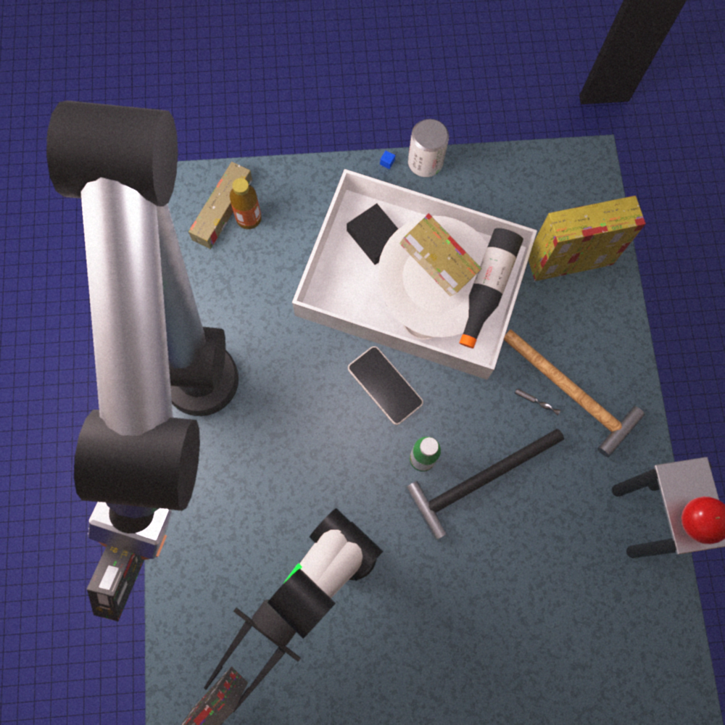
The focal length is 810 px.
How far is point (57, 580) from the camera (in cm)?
225.3
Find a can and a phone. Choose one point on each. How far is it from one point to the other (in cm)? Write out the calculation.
Can: at (428, 147), depth ≈ 160.3 cm
Phone: at (385, 385), depth ≈ 157.3 cm
Difference across the image ≈ 47.5 cm
Depth difference = 160.3 - 157.3 = 3.0 cm
Total distance = sqrt(difference across the image^2 + depth difference^2) = sqrt(47.5^2 + 3.0^2) = 47.6 cm
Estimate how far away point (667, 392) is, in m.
2.434
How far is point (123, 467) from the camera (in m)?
0.920
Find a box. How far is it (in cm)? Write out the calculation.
Position in the image: (440, 255)
Edges: (413, 227), (466, 283)
Size in pixels = sqrt((466 - 413)^2 + (283 - 227)^2) = 77 px
Real size ≈ 14.2 cm
Depth = focal length * real size / size in pixels = 810 * 14.2 / 77 = 149.4 cm
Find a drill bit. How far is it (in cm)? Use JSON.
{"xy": [534, 400], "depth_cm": 156.6}
